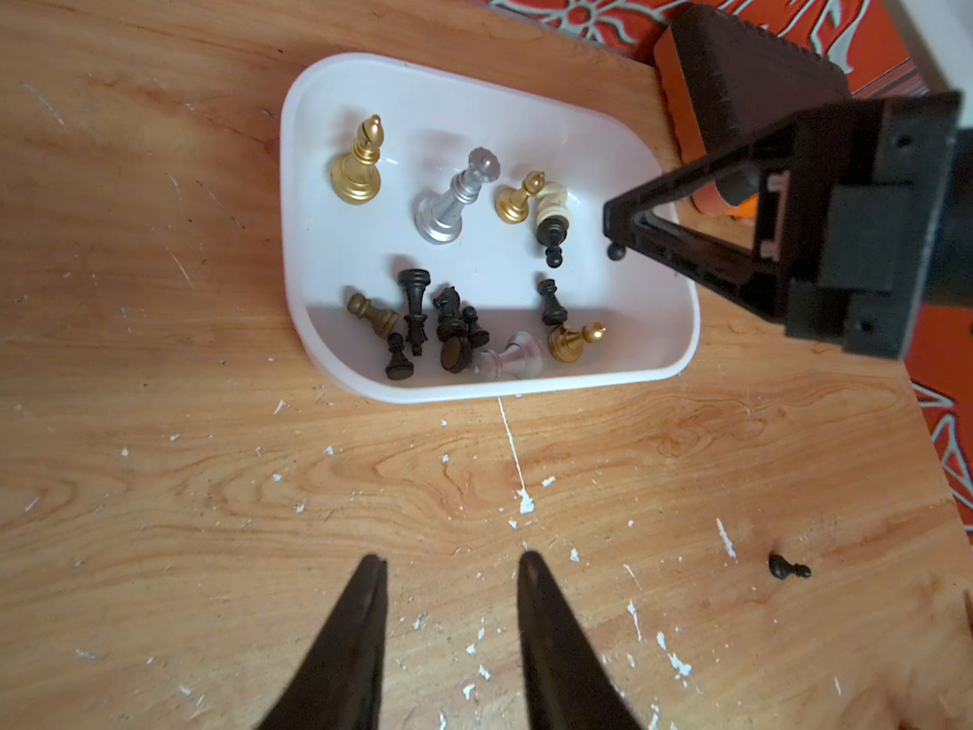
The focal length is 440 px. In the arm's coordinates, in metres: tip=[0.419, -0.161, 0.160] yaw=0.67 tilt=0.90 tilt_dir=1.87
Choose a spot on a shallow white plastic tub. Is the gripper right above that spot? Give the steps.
Shallow white plastic tub: at (445, 113)
Spot straight below the gripper: (329, 530)
Offset right in the image ≈ 0.037 m
Offset up in the image ≈ 0.211 m
Image right, in the arm's axes = (cos(yaw), sin(yaw)) = (cos(0.67), sin(0.67)) = (0.784, 0.621)
Image up, in the arm's axes = (-sin(yaw), cos(yaw)) = (-0.621, 0.784)
Move = offset right × image right + offset up × image up = 0.037 × (0.784, 0.621) + 0.211 × (-0.621, 0.784) = (-0.102, 0.188) m
Target = tip + move = (0.419, -0.161) + (-0.102, 0.188) = (0.317, 0.027) m
Length of the move = √((-0.102)² + 0.188²) = 0.214 m
Lined up (within 0.02 m)? 0.214 ≥ 0.02, so no
